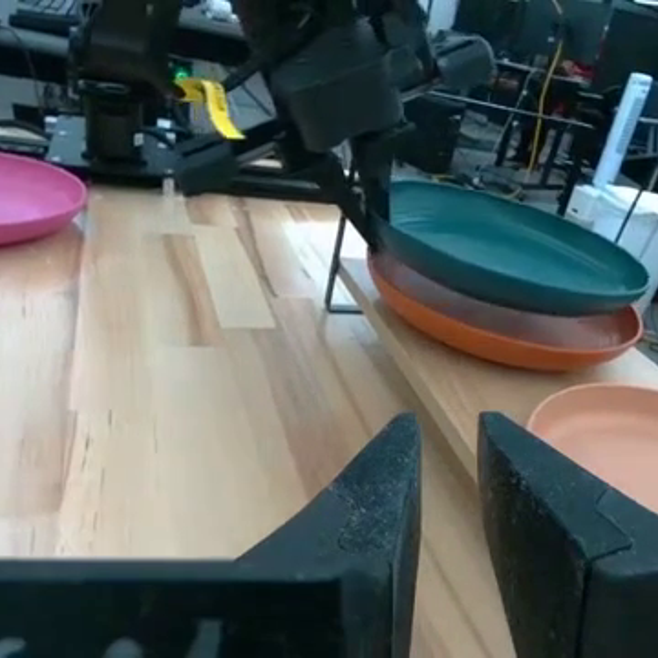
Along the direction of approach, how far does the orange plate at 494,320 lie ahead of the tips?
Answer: 24.2 centimeters ahead.
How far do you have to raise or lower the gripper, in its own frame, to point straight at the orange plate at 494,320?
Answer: Shift 6.3 centimeters down.
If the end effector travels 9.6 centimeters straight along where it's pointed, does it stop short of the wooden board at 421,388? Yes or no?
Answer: yes
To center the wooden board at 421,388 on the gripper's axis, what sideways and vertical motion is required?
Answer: Move 0.3 centimeters right and 9.3 centimeters down.
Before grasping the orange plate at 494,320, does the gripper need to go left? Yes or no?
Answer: no
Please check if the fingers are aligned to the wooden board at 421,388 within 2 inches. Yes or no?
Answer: no
